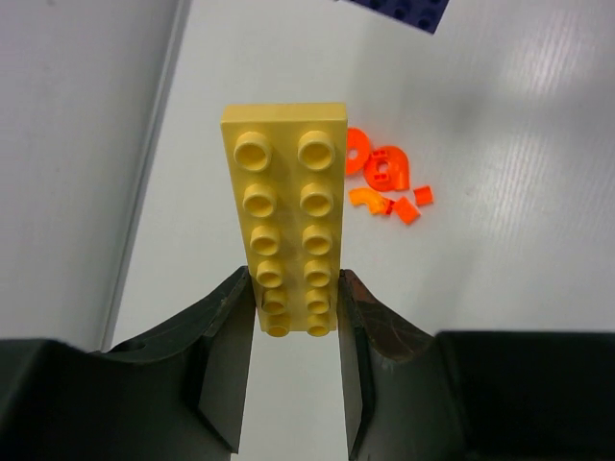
Which way the yellow lego @ column 284, row 148 moves to reach the thin purple lego @ column 415, row 16, left or right in the image: right.
the depth move for the yellow lego @ column 284, row 148 to reach the thin purple lego @ column 415, row 16, relative to the camera, is farther
Along the image's vertical axis, the yellow lego @ column 284, row 148 is displaced from the thin purple lego @ column 415, row 16 in this direction: down.
